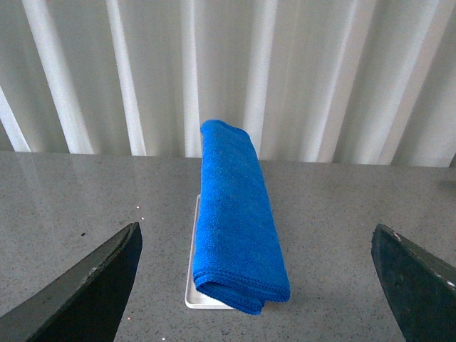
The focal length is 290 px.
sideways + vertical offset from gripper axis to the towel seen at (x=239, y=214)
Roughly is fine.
It's 5 millimeters to the right and 145 millimeters down.
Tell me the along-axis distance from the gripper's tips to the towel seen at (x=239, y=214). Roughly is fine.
The towel: 199 millimeters.
